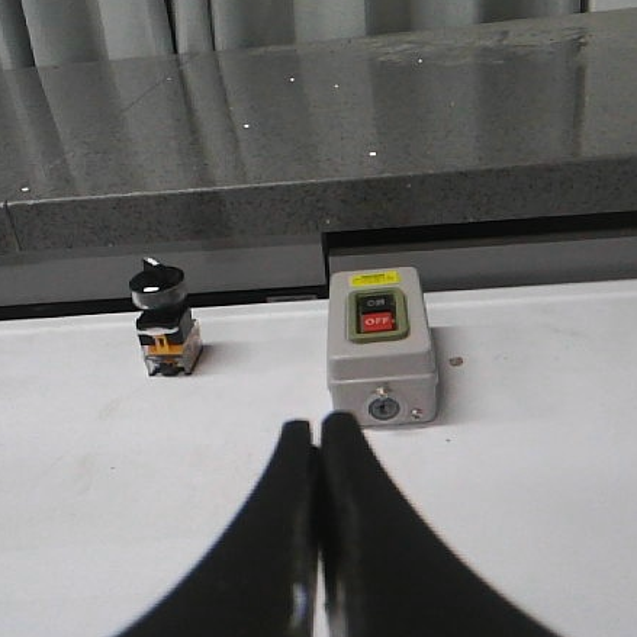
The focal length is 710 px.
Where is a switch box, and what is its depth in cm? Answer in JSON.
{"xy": [380, 347], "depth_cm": 37.7}
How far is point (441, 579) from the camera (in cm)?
6.9
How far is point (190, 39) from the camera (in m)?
1.06
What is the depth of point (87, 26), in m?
1.09
